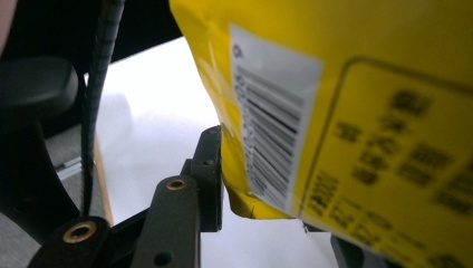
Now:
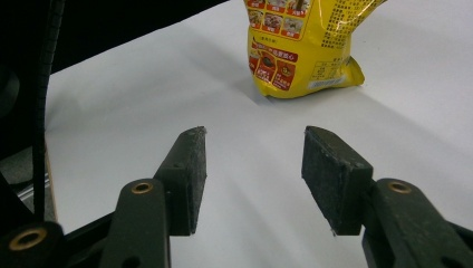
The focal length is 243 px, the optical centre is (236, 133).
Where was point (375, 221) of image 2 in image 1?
on the gripper
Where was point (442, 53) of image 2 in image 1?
out of view
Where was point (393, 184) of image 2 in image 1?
on the gripper
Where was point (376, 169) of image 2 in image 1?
hidden
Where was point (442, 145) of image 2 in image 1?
out of view
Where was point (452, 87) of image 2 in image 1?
out of view
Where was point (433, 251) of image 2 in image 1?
on the gripper
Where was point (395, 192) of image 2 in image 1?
on the gripper
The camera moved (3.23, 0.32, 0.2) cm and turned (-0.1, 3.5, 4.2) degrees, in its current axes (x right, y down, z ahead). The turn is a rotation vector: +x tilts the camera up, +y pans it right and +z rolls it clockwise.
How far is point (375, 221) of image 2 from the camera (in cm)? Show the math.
Match in image 1: it moves with the camera, so can't triangulate
Depth ~ 6.7 cm
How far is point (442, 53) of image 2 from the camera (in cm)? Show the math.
Match in image 1: out of view, so can't triangulate
Depth ~ 24.1 cm
